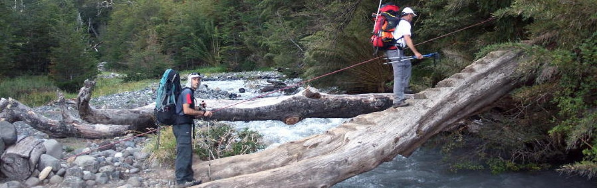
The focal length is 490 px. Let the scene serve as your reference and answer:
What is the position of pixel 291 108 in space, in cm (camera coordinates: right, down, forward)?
(-13, 26, 880)

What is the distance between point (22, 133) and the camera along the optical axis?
1044 cm

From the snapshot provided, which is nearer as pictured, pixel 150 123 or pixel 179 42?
pixel 150 123

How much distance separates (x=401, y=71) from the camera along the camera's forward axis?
23.7 feet

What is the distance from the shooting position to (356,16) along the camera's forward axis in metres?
12.5

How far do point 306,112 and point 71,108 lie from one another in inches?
349

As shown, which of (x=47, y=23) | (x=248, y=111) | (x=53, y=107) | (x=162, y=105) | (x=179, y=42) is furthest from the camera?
(x=179, y=42)

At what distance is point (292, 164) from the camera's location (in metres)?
6.00

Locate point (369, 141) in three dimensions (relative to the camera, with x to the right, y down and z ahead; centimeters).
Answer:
(89, 59, 618)

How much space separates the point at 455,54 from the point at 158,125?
17.0ft

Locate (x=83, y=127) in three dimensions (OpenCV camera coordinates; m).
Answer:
(-4.20, 0.66, 9.64)

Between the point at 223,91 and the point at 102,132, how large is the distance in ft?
33.0

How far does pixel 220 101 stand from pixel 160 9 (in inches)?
1509

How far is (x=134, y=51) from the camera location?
36625 millimetres

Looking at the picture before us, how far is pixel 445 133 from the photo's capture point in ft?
29.0

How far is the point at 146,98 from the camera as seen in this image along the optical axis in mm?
17672

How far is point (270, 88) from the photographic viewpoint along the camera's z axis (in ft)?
65.4

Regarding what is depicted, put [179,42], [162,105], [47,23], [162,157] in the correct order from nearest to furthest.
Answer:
[162,105]
[162,157]
[47,23]
[179,42]

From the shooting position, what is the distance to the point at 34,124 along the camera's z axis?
9.24 metres

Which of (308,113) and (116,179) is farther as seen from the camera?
(308,113)

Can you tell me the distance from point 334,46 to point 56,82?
15.4 metres

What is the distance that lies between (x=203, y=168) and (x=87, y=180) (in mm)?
1591

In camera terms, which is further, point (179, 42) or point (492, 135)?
point (179, 42)
